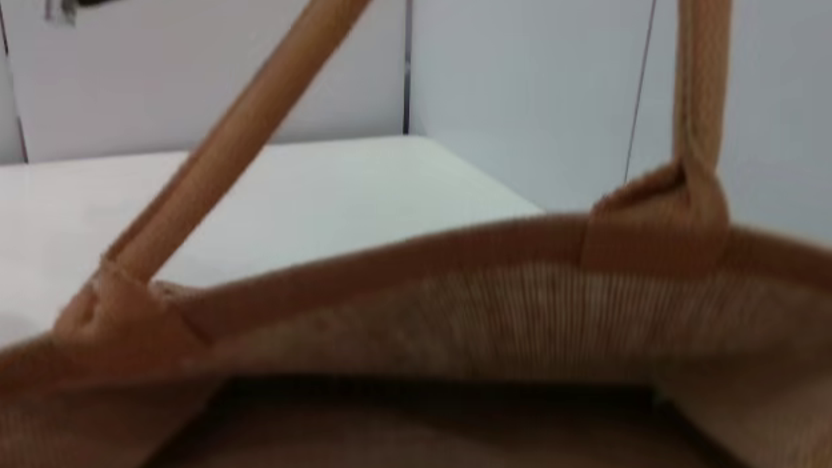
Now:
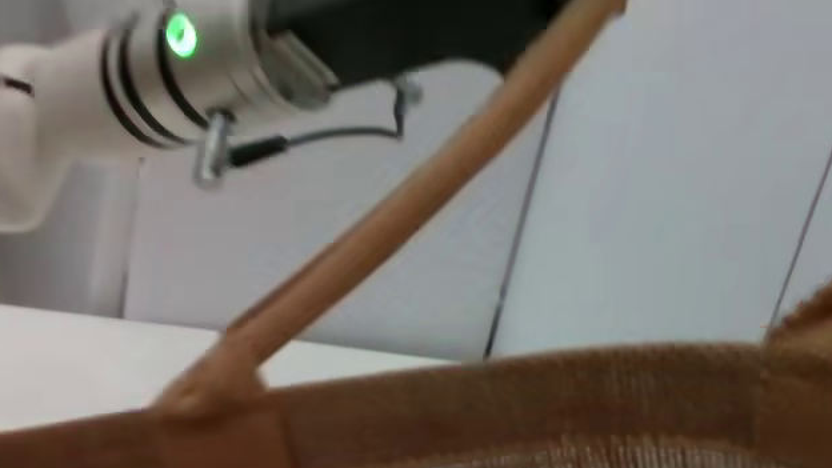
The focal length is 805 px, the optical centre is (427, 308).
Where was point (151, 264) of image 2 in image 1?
[42, 101]
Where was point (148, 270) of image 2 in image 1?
[41, 107]
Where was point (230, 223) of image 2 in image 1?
[109, 39]
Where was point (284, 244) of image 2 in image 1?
[173, 51]
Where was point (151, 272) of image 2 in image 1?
[45, 109]
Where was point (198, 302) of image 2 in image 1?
[102, 130]
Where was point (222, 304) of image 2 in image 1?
[128, 128]
